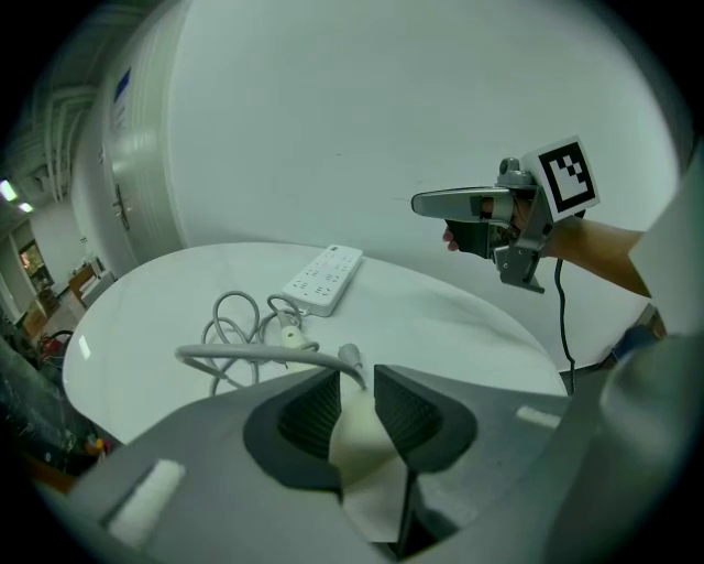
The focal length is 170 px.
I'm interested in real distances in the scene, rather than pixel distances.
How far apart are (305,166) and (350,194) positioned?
136mm

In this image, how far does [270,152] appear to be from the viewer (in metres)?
0.342

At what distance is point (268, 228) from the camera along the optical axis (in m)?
0.471

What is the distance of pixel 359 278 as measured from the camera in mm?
369

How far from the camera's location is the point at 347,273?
32.9 cm

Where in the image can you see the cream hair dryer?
(358, 424)

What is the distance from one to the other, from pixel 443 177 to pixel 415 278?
0.838 feet

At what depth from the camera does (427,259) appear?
1.489 ft

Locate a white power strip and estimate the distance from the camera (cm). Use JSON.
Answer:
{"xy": [321, 279], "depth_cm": 30.4}

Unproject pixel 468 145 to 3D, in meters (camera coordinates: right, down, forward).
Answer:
(0.265, -0.317, 0.274)

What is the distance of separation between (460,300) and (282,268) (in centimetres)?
42.2

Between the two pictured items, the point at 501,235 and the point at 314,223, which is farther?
the point at 314,223

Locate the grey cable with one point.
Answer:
[237, 325]

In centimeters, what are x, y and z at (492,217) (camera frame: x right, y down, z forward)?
(13.5, -6.3, 12.8)

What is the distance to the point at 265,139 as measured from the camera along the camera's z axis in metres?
0.322

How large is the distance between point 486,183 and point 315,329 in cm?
50.7

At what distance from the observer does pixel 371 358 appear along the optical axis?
0.713 feet

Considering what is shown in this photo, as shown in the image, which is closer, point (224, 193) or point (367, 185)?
point (367, 185)

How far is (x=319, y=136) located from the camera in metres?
0.314

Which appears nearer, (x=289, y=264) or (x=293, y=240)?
(x=289, y=264)
